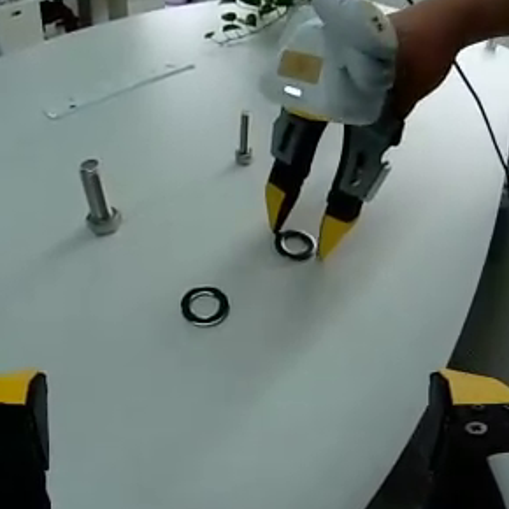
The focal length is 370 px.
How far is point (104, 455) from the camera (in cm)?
17.7
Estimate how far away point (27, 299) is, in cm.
26.1
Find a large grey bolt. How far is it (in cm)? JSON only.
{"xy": [104, 218], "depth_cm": 31.6}
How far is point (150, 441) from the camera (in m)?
0.187
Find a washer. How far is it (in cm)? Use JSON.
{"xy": [200, 292], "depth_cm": 27.3}
